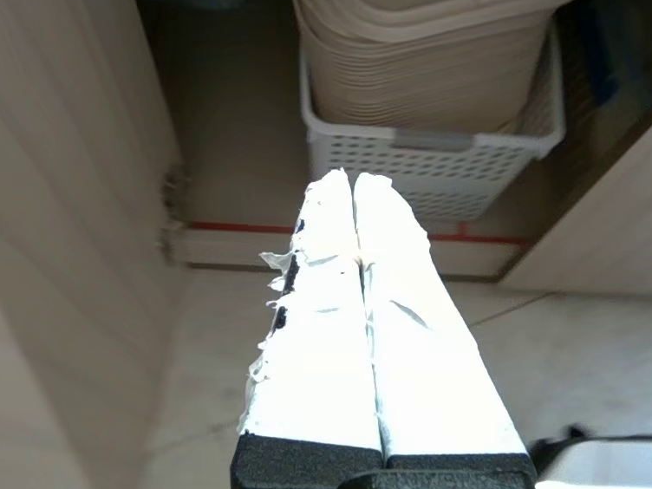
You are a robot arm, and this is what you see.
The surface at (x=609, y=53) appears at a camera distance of 0.59 m.
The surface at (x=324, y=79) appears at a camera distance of 0.54 m.
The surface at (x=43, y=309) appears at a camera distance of 0.36 m.
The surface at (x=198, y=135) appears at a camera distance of 0.77 m.
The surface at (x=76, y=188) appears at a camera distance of 0.38 m.
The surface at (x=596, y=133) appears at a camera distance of 0.61 m.
